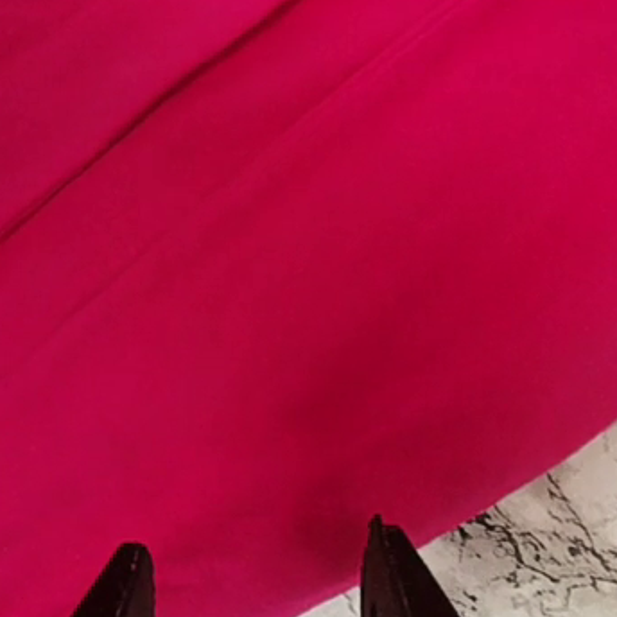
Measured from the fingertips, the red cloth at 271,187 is 3.2 in away.
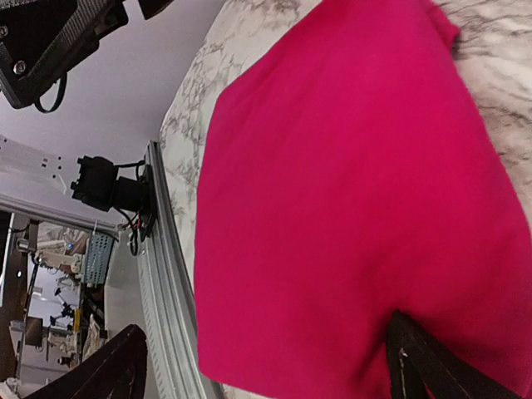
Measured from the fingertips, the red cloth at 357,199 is 2.9 in away.
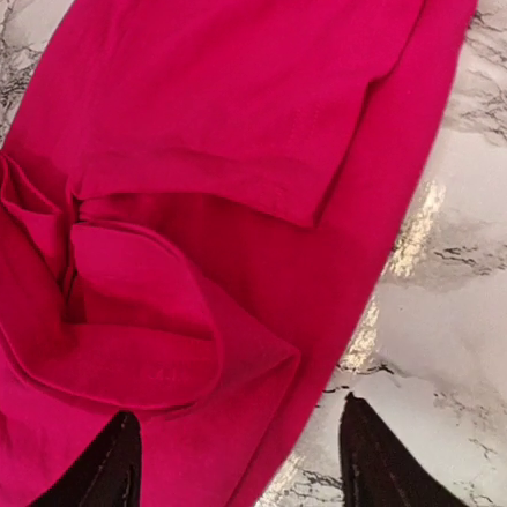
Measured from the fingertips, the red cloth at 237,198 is 3.2 in away.
